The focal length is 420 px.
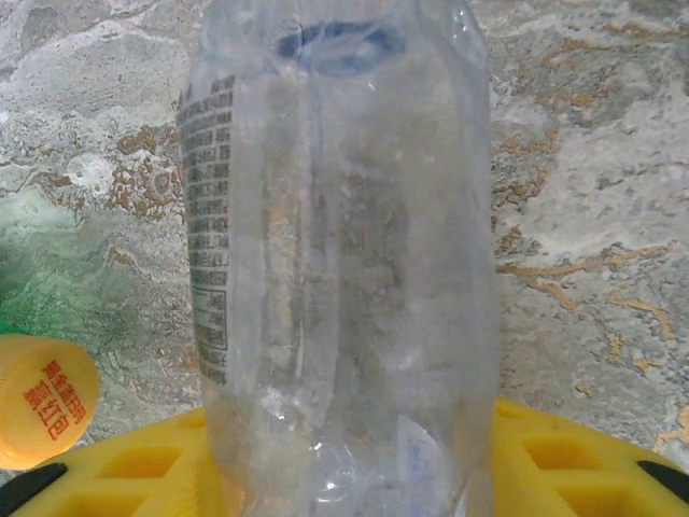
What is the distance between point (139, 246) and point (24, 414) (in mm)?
52

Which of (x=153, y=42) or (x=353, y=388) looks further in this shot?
(x=153, y=42)

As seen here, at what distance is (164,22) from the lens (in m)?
0.116

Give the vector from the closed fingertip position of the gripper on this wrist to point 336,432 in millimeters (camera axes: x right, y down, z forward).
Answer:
(-3, -9, -29)

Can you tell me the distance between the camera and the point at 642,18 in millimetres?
87

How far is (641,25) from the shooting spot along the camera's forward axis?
8.7cm

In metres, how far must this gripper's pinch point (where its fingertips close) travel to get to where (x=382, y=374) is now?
0.032

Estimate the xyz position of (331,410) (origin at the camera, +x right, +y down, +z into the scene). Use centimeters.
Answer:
(-0.2, 2.3, 6.4)

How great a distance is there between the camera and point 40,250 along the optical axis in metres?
0.136

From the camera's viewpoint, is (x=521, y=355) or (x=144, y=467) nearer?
(x=144, y=467)

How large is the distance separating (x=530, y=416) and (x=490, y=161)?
0.182 feet

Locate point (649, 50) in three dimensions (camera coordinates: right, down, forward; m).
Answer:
(0.063, -0.044, 0.087)

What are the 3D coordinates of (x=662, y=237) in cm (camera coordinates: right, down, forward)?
(6.8, -0.5, 9.0)

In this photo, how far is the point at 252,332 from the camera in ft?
0.210

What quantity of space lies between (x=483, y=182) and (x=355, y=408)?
2.25 inches

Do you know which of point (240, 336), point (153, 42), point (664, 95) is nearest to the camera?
point (240, 336)

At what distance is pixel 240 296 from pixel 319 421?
23 mm

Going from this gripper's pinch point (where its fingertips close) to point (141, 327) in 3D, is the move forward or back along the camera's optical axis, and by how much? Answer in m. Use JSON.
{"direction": "forward", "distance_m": 0.035}

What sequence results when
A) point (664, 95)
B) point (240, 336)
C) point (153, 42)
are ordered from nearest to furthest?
point (240, 336)
point (664, 95)
point (153, 42)

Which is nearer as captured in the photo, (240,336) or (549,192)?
(240,336)

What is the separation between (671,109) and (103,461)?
12.5cm

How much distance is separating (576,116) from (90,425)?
167mm

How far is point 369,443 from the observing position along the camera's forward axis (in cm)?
6.5

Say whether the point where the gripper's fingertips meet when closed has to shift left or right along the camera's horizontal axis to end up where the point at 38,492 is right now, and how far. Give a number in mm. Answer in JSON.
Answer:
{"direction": "left", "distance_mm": 43}

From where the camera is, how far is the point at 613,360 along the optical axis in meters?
0.095

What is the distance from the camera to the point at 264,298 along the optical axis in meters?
0.063

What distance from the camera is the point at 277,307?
63 mm
